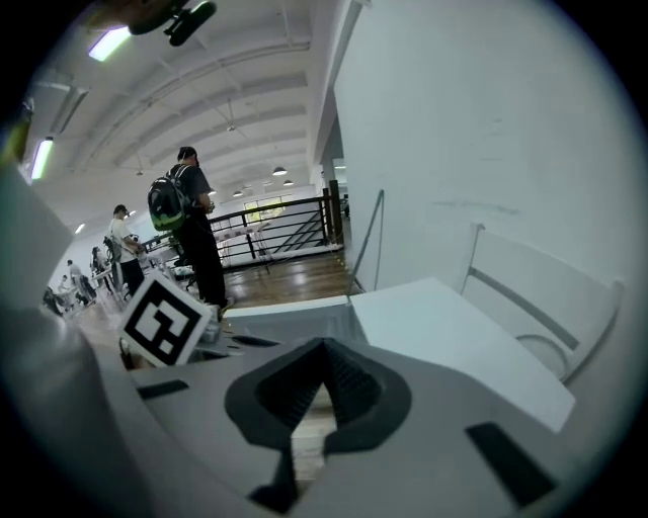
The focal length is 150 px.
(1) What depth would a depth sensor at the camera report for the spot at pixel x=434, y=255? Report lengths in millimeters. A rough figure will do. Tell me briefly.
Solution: 459 millimeters from the camera.
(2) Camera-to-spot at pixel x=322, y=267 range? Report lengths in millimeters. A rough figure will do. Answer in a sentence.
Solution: It's about 2144 millimeters away.
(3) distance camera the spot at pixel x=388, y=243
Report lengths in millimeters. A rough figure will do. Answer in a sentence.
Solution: I'd say 794 millimeters.
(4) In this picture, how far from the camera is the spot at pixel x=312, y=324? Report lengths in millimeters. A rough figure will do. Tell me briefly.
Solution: Somewhere near 377 millimeters.
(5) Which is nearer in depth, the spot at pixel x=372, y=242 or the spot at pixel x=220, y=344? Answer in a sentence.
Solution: I'd say the spot at pixel x=220, y=344.
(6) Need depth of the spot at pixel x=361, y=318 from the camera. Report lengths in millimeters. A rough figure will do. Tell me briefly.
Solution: Somewhere near 298 millimeters.
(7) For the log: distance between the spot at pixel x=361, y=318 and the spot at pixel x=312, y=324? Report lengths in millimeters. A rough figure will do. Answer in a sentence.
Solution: They're about 142 millimeters apart.
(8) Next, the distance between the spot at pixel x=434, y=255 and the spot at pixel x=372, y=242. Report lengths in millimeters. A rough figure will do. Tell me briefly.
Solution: ~570 millimeters
